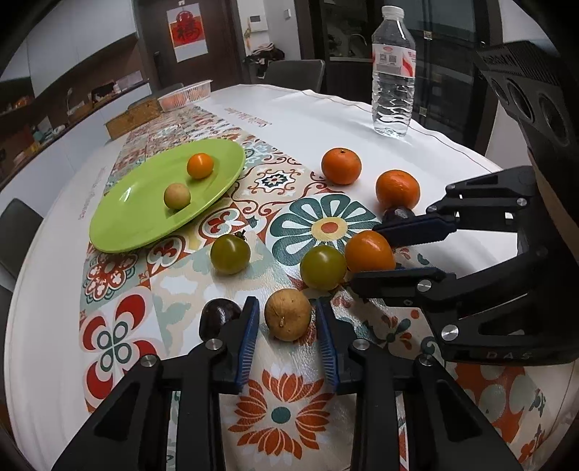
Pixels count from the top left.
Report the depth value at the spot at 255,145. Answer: About 29.8 centimetres.
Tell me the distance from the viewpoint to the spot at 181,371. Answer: About 6.4 centimetres.
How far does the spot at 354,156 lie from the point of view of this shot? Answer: About 19.3 centimetres.
